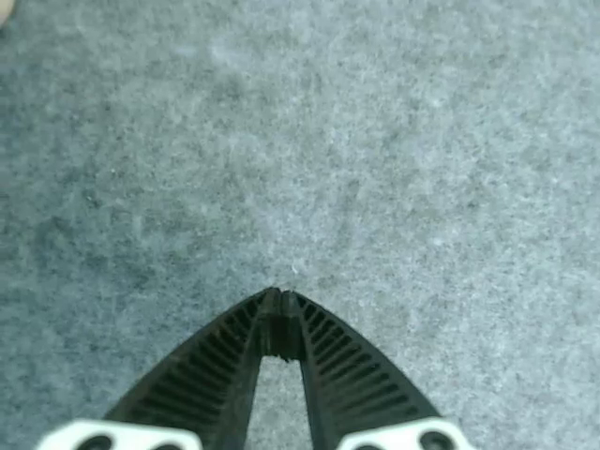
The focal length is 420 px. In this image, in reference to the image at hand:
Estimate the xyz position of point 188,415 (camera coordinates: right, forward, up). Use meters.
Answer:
(-0.022, 0.078, -0.035)

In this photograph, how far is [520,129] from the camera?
0.151 m

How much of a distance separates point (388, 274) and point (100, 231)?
0.092 m

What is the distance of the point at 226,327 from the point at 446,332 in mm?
78

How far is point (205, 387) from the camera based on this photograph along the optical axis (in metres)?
0.085

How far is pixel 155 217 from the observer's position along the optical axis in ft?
0.436

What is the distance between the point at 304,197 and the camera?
0.457 feet

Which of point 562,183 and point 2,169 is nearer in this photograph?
point 2,169

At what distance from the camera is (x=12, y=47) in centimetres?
13.2

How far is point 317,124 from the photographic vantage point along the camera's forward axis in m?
0.142

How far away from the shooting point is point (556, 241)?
5.89 inches

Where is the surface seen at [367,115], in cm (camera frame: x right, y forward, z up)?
(1.9, 14.4, 3.7)

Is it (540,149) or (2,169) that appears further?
(540,149)

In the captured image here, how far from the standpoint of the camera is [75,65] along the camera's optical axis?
13.4 centimetres

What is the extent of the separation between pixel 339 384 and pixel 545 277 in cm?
9.9

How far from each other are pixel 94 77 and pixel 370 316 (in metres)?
0.117

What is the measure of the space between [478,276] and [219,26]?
4.75 inches

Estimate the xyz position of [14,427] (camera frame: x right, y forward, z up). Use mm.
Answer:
(-87, 123, -59)

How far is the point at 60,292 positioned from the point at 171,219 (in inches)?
1.52

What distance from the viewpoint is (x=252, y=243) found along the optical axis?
5.36 inches
